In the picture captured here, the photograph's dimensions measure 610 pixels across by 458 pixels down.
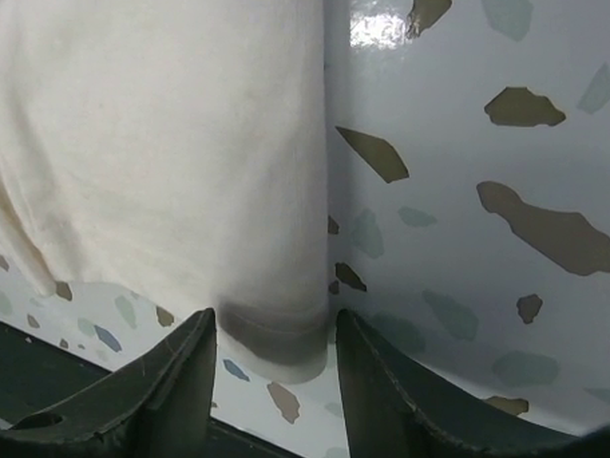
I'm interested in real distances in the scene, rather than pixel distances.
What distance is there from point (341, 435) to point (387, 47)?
13.3cm

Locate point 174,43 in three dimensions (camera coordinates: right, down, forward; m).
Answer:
(-0.029, -0.041, 0.118)

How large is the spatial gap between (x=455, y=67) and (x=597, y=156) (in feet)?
0.099

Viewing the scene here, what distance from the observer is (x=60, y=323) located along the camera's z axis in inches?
9.46

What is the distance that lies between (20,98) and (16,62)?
0.010 meters

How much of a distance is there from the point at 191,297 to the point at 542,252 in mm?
97

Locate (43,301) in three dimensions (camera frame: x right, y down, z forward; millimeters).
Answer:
(-122, 34, 237)

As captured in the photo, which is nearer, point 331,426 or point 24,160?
point 24,160

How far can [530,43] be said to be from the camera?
0.305 feet

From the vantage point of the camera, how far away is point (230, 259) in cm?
13.9

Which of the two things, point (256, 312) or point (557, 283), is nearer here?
point (557, 283)

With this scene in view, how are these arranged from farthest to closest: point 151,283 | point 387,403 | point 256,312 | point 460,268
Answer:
1. point 151,283
2. point 256,312
3. point 460,268
4. point 387,403

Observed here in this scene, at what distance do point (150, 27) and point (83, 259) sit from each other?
9.2cm

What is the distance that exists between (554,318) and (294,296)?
6.1cm

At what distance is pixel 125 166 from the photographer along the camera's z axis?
0.145 metres

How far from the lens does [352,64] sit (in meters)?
0.109

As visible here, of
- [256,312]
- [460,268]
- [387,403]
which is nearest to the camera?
[387,403]

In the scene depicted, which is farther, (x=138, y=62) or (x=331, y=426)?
(x=331, y=426)

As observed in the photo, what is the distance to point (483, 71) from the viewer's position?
0.324 ft

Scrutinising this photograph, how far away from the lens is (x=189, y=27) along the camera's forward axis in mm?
114

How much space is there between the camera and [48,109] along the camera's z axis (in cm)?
14.9

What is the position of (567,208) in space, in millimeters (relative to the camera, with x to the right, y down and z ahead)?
(51, -4, 105)

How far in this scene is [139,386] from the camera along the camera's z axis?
8.5 centimetres
